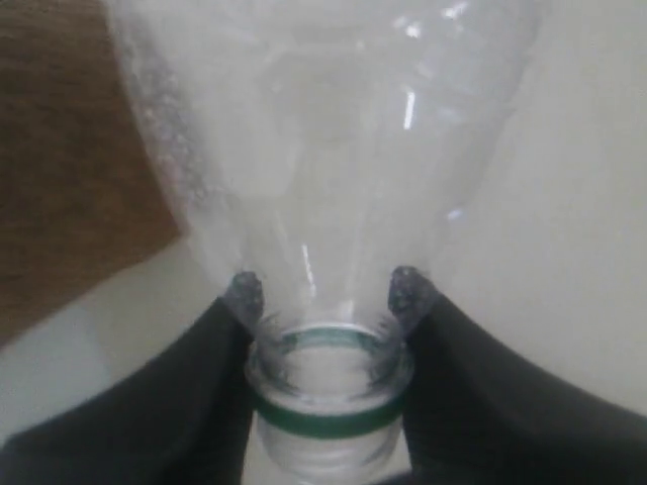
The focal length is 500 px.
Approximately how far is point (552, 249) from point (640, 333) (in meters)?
0.07

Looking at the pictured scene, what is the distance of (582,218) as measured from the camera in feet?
0.93

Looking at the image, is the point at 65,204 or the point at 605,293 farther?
the point at 605,293

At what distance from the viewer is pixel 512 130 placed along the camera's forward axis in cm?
28.9

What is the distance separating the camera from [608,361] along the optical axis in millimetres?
294

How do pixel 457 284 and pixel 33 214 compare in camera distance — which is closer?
pixel 33 214

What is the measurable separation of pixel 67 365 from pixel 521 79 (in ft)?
1.33

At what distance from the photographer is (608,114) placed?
0.27 metres

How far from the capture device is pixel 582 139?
0.897ft

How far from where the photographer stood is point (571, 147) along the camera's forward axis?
276 mm

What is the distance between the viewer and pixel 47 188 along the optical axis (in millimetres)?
202

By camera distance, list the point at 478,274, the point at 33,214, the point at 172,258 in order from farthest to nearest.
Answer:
the point at 172,258 → the point at 478,274 → the point at 33,214

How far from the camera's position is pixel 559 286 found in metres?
0.30

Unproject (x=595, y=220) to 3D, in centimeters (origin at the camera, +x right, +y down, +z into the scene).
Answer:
(15.3, 0.0, 28.0)

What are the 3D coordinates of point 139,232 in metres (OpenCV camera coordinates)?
(-0.094, 0.007, 0.258)

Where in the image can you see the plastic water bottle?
(324, 152)

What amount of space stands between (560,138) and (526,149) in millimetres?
18

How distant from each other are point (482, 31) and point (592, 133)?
83 mm
